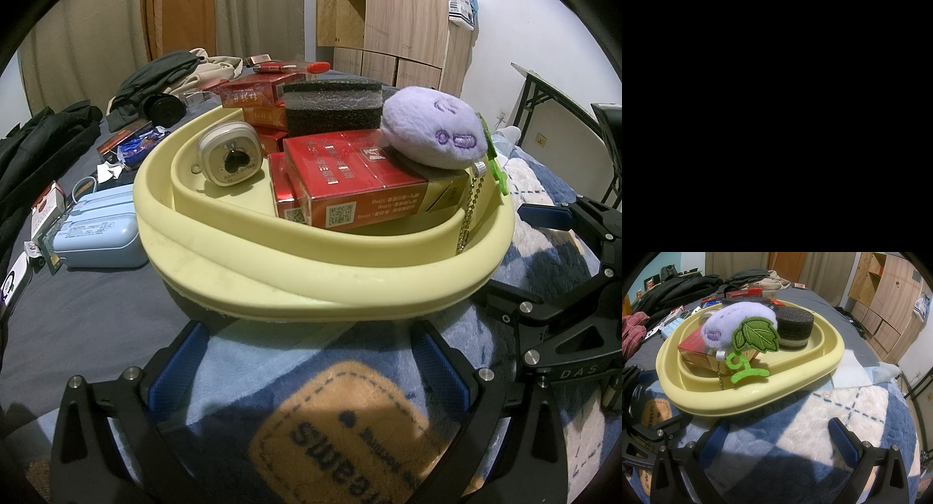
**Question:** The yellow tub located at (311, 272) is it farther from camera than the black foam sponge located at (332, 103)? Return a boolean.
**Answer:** false

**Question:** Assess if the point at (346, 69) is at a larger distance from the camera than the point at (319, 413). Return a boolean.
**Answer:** true

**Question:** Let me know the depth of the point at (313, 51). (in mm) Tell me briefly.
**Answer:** Somewhere near 1422 mm.

